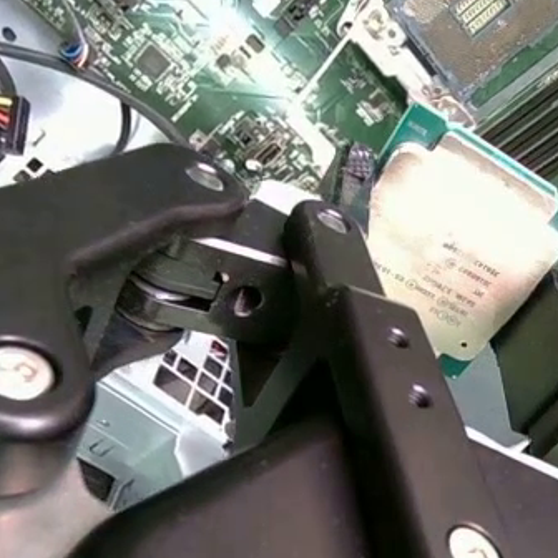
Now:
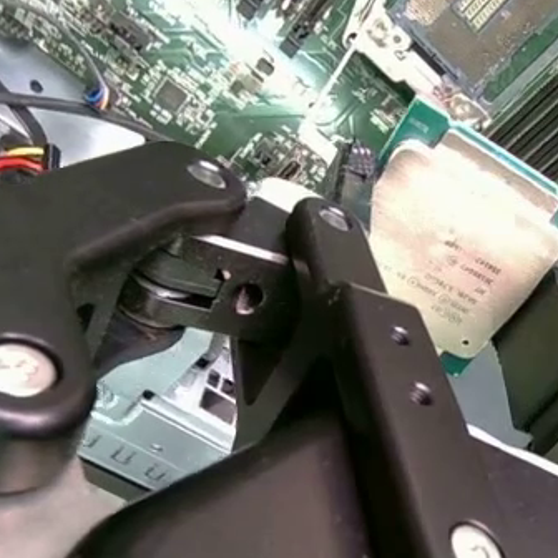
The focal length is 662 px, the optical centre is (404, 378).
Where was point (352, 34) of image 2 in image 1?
[348, 22]
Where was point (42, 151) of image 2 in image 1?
[10, 103]
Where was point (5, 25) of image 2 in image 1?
out of view
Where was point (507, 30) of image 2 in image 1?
[502, 39]
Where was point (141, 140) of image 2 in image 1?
[117, 106]
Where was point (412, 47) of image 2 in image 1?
[406, 43]
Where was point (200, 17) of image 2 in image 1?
out of view
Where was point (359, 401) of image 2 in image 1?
on the gripper
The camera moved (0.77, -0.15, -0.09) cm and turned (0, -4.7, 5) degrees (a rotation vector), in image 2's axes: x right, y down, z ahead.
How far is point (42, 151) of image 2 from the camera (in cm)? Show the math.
Match in image 1: (10, 103)
Lens distortion: too large to triangulate
Depth by eye ≈ 27.8 cm
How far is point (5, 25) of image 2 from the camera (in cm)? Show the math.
Match in image 1: out of view, so can't triangulate
Depth by eye ≈ 27.1 cm
